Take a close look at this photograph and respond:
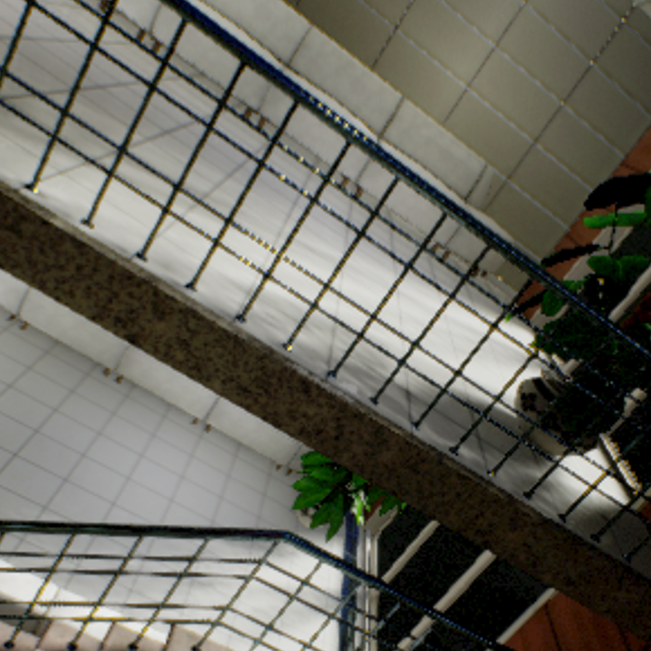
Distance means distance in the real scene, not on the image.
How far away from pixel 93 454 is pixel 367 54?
531cm

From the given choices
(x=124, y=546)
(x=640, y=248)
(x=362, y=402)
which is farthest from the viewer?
(x=640, y=248)

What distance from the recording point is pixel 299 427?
3411 mm

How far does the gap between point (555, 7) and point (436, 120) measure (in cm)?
168

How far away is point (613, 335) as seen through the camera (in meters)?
3.34

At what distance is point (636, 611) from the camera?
365 cm

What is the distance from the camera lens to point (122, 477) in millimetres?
7695

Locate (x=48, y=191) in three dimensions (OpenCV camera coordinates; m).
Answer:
(-1.18, -0.53, 3.44)

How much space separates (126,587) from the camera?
20.9 feet

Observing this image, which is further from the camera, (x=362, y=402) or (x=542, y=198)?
(x=542, y=198)

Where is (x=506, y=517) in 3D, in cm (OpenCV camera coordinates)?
(93, 99, 350)

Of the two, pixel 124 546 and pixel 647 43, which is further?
pixel 647 43

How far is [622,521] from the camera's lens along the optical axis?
14.1ft

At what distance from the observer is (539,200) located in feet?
29.6

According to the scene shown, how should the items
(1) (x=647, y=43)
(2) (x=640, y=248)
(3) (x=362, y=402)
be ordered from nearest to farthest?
1. (3) (x=362, y=402)
2. (2) (x=640, y=248)
3. (1) (x=647, y=43)

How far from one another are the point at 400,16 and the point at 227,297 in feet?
19.7

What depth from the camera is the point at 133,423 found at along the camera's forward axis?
341 inches

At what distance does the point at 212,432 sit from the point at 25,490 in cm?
297

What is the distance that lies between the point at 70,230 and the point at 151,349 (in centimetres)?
57

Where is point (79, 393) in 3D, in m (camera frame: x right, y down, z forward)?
(-2.78, 0.87, 8.59)

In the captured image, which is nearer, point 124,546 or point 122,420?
point 124,546

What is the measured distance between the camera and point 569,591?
3.63 meters

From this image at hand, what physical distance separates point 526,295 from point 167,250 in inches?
251
